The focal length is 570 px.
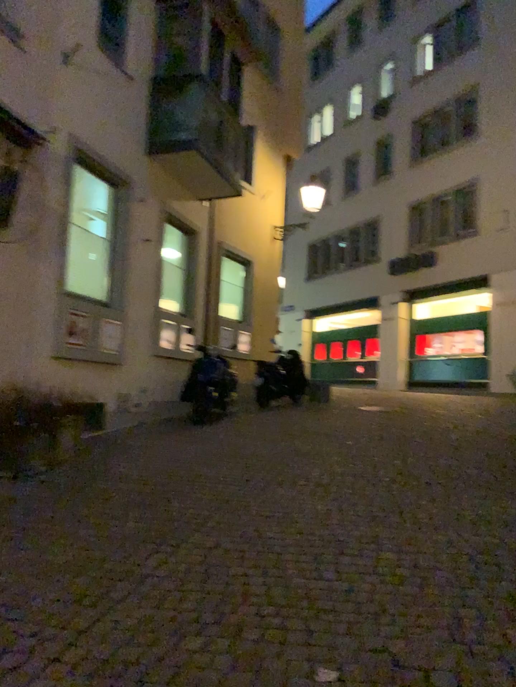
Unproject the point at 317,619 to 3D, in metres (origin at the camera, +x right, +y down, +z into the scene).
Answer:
(0.27, 1.25, 2.52)

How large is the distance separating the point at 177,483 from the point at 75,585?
204cm

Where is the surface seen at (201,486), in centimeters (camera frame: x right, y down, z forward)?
(-47, 127, 486)

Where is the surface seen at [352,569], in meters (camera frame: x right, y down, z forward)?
(0.51, 1.25, 3.07)

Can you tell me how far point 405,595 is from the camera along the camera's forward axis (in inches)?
108

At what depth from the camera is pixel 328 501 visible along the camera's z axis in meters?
4.36

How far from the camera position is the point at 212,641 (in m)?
2.35

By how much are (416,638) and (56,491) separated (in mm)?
3049

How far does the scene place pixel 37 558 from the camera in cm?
319

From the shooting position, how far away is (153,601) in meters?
2.74

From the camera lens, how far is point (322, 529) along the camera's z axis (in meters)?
3.75

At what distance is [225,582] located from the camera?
116 inches

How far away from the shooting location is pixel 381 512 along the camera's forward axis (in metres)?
4.05

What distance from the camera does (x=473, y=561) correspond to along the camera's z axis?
316cm
